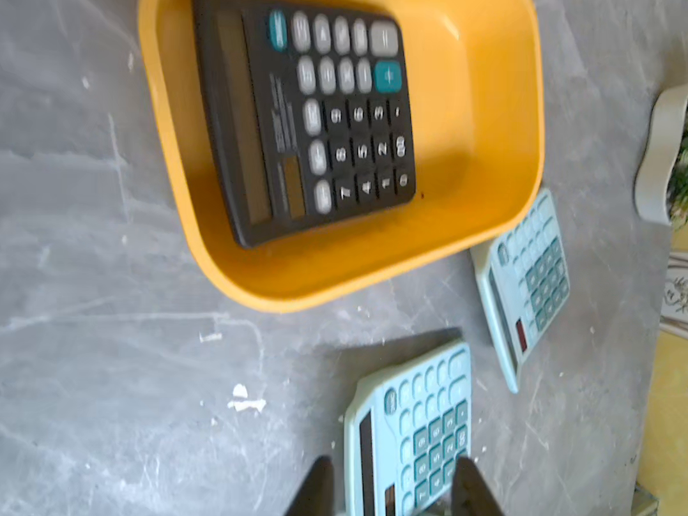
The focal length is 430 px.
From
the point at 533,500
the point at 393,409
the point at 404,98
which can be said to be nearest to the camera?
the point at 404,98

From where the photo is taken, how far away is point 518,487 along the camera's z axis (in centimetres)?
45.4

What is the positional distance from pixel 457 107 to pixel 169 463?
0.986 feet

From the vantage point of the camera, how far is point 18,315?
0.720 feet

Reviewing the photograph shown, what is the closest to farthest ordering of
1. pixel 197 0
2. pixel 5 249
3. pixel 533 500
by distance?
pixel 197 0 < pixel 5 249 < pixel 533 500

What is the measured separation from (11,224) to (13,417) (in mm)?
87

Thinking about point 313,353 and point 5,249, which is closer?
point 5,249

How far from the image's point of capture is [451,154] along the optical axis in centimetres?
33.1

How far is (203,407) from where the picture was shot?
0.270m

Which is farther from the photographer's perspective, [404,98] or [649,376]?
[649,376]

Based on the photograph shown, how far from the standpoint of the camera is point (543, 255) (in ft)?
1.273

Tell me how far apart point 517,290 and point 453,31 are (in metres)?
0.207

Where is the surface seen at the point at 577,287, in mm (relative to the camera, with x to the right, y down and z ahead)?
(263, 30, 458)

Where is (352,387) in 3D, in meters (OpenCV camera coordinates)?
(0.009, 0.090, 0.325)

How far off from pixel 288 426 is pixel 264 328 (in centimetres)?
7.0

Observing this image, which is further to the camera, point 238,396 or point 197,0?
point 238,396

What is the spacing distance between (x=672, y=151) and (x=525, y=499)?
408 mm

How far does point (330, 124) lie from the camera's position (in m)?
0.250

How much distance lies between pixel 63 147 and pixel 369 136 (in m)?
0.161

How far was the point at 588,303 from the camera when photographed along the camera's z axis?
1.556ft

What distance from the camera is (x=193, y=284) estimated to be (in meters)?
0.256

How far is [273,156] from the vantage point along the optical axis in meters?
0.231

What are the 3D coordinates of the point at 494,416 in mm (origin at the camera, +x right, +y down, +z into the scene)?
(151, 146, 417)
